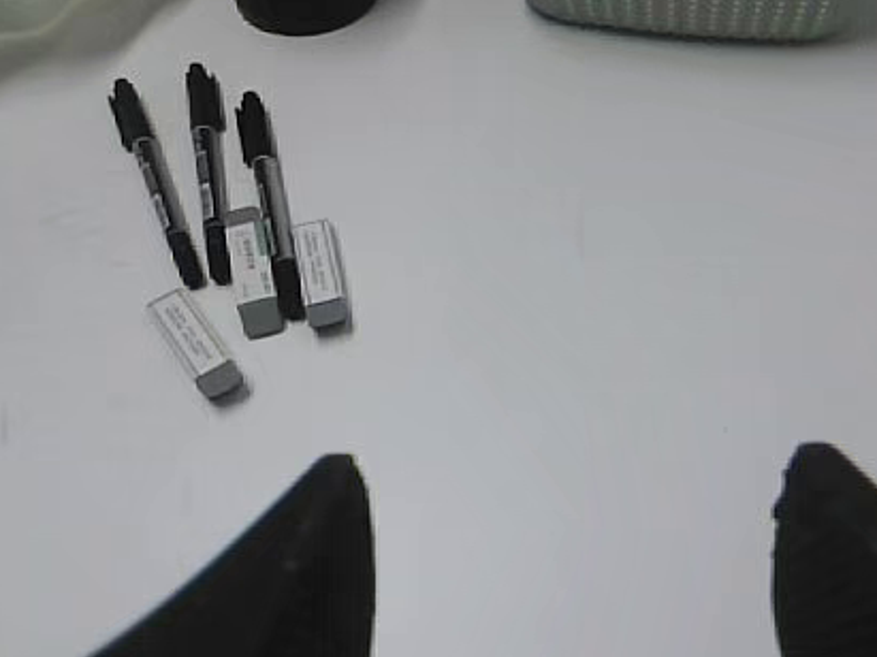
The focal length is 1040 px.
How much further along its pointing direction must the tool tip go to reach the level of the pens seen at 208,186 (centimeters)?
34.2 cm
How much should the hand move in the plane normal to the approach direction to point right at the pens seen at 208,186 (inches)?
Left: 6.1 in; down: 2.5 in
